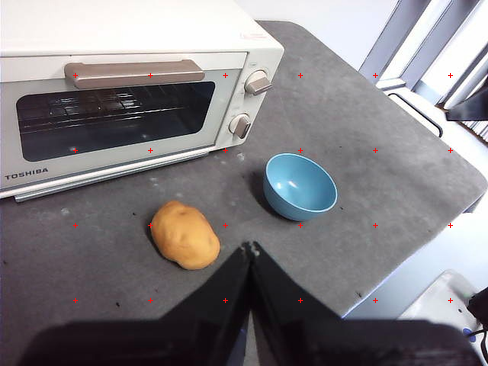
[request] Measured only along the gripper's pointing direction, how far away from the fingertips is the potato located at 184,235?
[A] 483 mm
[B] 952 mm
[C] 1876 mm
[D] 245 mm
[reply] [D]
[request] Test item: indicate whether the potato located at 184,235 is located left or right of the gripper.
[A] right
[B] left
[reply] [B]
